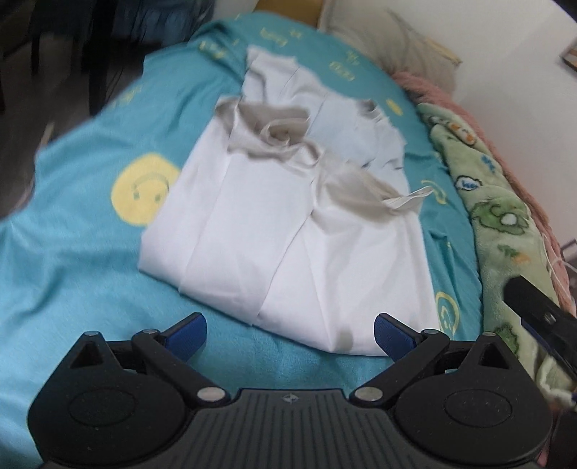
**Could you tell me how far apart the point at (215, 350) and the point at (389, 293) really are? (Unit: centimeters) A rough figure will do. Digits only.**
17

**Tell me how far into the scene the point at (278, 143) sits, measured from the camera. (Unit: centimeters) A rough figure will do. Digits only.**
25

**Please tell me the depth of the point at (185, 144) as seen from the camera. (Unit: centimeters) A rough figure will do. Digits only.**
25

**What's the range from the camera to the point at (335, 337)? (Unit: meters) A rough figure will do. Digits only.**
0.21

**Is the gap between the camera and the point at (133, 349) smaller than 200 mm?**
Yes.

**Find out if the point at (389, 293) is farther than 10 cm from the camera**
Yes.

